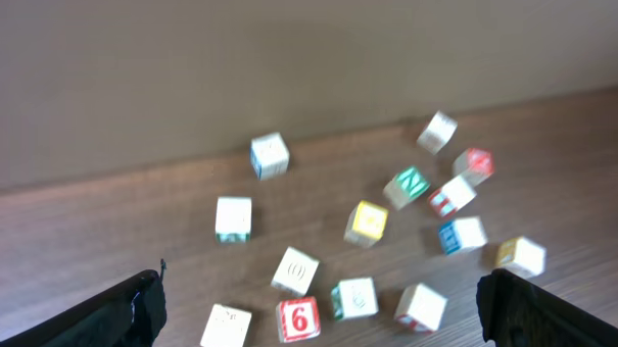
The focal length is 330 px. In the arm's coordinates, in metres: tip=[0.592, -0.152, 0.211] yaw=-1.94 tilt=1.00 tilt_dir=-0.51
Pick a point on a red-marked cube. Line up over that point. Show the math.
Red-marked cube: at (298, 319)
Going straight down, the gripper lands at: (269, 334)
Gap right in the picture: about 0.020 m
Gap up in the picture: about 0.010 m
Picture right, in the arm's axes = (cos(yaw), sin(yaw)) = (cos(-1.94), sin(-1.94)) = (-0.361, -0.933)
Picture up, in the arm's axes = (-sin(yaw), cos(yaw)) = (0.933, -0.361)
Move = gap right * picture right + gap up * picture up = 0.020 * (-0.361, -0.933) + 0.010 * (0.933, -0.361) = (0.002, -0.022) m
Target = tip + move = (0.592, -0.152) + (0.002, -0.022) = (0.594, -0.174) m
Length of the move = sqrt(0.002^2 + (-0.022)^2) = 0.022 m
Lined up before the move (within 0.02 m)? 0.022 >= 0.02, so no
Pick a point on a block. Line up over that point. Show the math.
Block: at (226, 331)
Going straight down, the gripper lands at: (269, 334)
Gap right in the picture: about -0.034 m
Gap up in the picture: about 0.000 m
Picture right, in the arm's axes = (cos(yaw), sin(yaw)) = (cos(-1.94), sin(-1.94)) = (-0.361, -0.933)
Picture up, in the arm's axes = (-sin(yaw), cos(yaw)) = (0.933, -0.361)
Move = gap right * picture right + gap up * picture up = -0.034 * (-0.361, -0.933) + 0.000 * (0.933, -0.361) = (0.012, 0.032) m
Target = tip + move = (0.592, -0.152) + (0.012, 0.032) = (0.604, -0.120) m
Length of the move = sqrt(0.012^2 + 0.032^2) = 0.034 m
Lined up before the move (within 0.02 m)? 0.034 >= 0.02, so no
